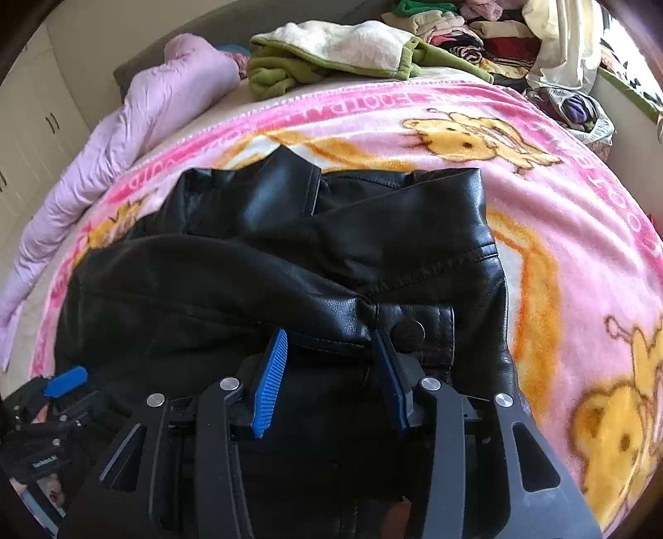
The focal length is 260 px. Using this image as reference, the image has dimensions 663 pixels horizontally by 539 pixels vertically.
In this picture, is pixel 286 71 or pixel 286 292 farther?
pixel 286 71

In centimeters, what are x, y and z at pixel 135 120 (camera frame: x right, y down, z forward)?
(-58.4, -45.7, 49.4)

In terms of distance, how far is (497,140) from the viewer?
9.91 inches

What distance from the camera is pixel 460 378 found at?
0.101m

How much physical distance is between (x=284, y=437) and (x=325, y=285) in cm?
8.2

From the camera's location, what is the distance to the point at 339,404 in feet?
0.363

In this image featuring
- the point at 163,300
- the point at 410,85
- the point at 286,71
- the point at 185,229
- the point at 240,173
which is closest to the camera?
the point at 163,300

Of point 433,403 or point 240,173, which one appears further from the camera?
point 240,173

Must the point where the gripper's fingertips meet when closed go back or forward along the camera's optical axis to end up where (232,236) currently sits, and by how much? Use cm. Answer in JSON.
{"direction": "forward", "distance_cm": 5.8}

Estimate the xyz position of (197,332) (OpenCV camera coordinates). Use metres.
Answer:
(-0.080, 0.037, 0.136)

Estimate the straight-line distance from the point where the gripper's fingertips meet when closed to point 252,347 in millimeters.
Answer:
43

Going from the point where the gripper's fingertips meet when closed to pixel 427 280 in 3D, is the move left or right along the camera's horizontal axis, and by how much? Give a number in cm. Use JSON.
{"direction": "right", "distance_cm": 4.8}

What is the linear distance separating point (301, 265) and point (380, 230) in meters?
0.048

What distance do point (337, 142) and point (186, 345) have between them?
270 mm

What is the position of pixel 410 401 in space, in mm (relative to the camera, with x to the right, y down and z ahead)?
(25, 40, 69)

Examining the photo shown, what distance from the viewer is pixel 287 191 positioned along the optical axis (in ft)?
0.663

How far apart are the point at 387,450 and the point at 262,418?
63 mm

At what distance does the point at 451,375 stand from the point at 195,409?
10.8 centimetres

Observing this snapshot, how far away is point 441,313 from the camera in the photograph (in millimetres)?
113

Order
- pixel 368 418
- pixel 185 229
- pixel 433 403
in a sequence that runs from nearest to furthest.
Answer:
pixel 433 403
pixel 368 418
pixel 185 229

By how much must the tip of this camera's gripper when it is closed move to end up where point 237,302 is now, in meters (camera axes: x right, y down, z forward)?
(-0.053, -0.019, 0.008)

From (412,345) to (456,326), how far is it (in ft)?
0.086

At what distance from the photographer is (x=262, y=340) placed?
0.129 metres

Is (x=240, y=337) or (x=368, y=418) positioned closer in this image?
(x=368, y=418)

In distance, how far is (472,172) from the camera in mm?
142

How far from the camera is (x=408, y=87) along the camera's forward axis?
411mm

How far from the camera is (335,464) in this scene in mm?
94
